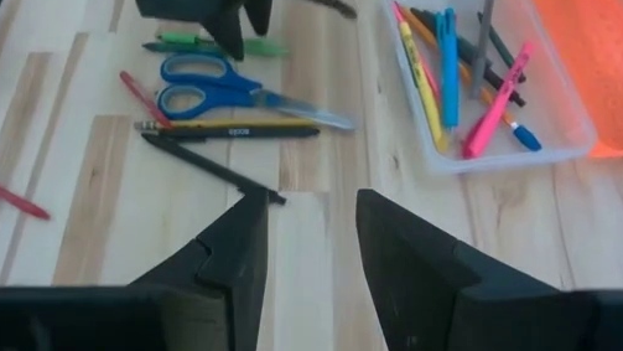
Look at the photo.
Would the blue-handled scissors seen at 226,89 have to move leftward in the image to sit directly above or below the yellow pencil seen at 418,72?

No

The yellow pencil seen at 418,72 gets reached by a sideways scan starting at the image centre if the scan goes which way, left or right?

Right

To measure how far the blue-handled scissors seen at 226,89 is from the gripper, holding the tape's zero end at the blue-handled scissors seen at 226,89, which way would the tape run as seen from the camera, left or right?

Right

